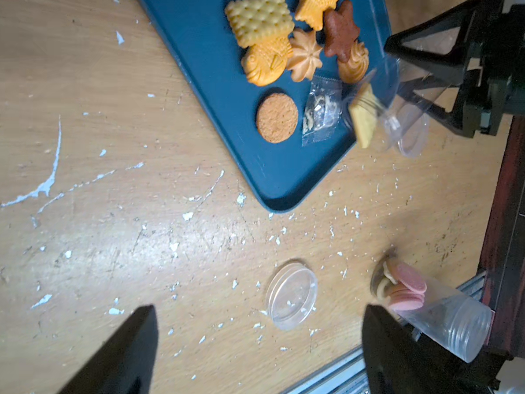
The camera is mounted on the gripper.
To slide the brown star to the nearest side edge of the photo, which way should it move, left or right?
right
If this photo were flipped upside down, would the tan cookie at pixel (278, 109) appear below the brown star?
no
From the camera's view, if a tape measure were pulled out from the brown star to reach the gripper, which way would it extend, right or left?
left
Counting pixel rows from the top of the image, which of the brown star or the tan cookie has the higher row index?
the tan cookie
